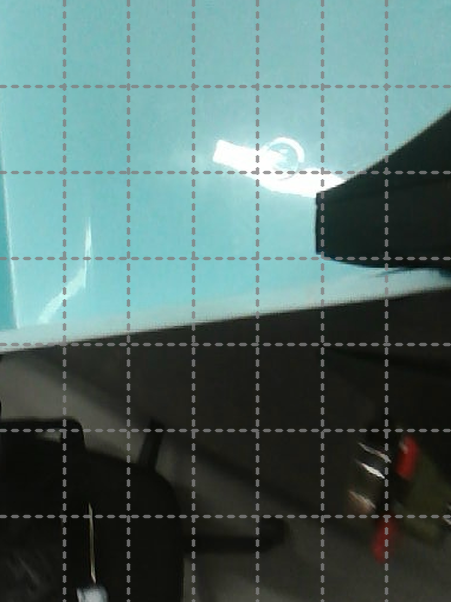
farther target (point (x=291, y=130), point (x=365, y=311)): point (x=291, y=130)
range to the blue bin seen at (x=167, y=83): 21.8 cm
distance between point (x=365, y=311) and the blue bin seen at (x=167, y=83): 14.7 cm
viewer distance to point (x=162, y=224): 21.6 cm
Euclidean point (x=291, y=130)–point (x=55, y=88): 9.9 cm
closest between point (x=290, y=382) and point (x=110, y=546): point (x=290, y=382)
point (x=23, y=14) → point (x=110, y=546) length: 95.7 cm
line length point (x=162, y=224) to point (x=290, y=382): 36.4 cm
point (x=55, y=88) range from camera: 23.0 cm
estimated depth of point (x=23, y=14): 23.6 cm
